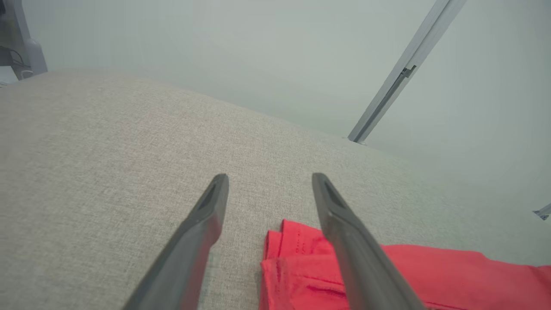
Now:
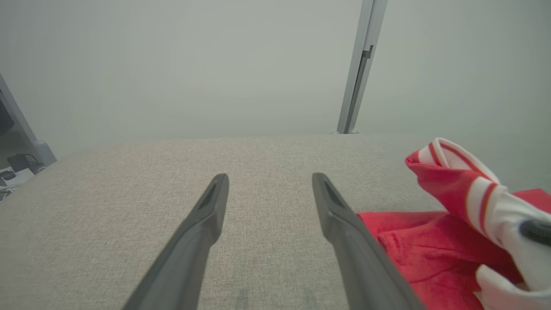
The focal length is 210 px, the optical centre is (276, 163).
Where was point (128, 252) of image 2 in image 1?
[128, 210]
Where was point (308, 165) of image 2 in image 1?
[333, 169]
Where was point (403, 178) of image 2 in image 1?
[420, 212]
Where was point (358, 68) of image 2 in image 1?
[392, 83]
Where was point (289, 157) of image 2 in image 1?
[314, 154]
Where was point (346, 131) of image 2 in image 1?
[356, 140]
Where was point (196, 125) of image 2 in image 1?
[211, 82]
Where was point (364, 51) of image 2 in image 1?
[405, 69]
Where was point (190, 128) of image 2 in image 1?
[203, 83]
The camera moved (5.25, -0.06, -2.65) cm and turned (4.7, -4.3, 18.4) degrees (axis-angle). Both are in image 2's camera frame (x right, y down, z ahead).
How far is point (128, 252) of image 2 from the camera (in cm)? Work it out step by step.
Same point in image 1: (128, 210)
Lens distortion: small
With the camera's turn undone = (128, 210) rotated by (-4.7, 4.3, -18.4) degrees = (171, 267)
Disparity in x = 171 - 128 = 43 px
Pixels from centre = 171 - 276 = -105 px
Depth = (focal length * move right - pixels from centre * move ahead) / disparity = (210 * 5.25 - (-105) * (-2.65)) / 43 = (1102.5 - 278.25) / 43 = 824.25 / 43 = 19.2 cm
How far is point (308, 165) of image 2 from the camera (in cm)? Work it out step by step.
Same point in image 1: (333, 169)
Lens distortion: small
With the camera's turn undone = (333, 169) rotated by (-4.7, 4.3, -18.4) degrees = (352, 165)
Disparity in x = 352 - 308 = 44 px
Pixels from centre = 352 - 276 = 76 px
Depth = (focal length * move right - pixels from centre * move ahead) / disparity = (210 * 5.25 - 76 * (-2.65)) / 44 = (1102.5 - (-201.4)) / 44 = 1303.9 / 44 = 29.6 cm
